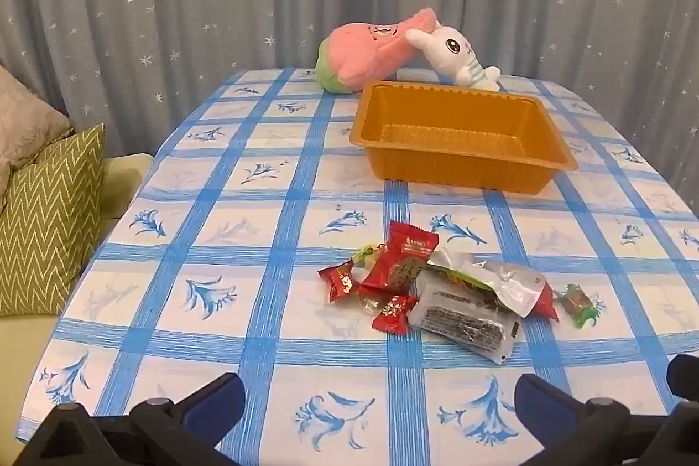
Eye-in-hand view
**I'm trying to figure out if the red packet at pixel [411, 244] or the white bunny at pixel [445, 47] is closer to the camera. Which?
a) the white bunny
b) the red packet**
b

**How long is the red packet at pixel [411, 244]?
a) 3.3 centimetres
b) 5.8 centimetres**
b

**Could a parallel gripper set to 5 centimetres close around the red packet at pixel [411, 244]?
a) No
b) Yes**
b

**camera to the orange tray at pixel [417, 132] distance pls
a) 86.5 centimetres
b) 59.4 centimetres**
b

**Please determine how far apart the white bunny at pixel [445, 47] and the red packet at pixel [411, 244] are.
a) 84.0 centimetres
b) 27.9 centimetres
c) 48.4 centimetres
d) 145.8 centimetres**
c

